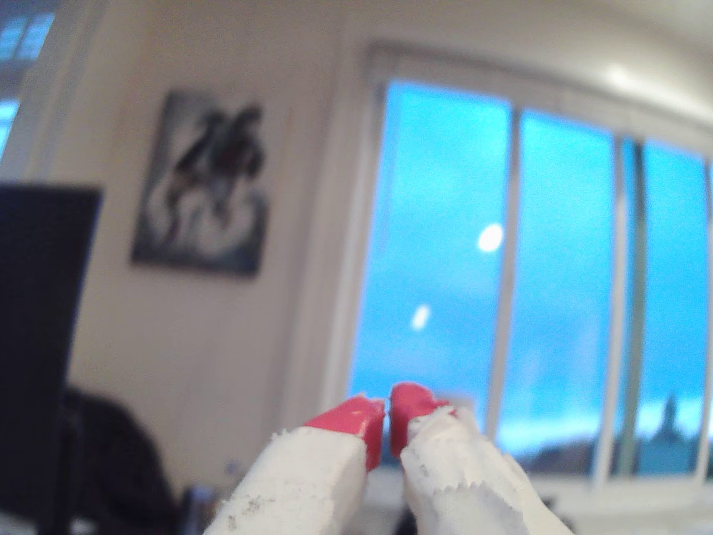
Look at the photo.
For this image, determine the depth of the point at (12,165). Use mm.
About 1415 millimeters

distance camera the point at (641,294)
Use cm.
About 156.4 centimeters

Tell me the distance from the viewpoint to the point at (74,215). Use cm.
About 71.5 centimeters

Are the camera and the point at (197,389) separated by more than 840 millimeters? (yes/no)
Yes

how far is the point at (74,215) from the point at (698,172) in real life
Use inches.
About 68.6 inches

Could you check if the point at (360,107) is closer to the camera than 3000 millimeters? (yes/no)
Yes

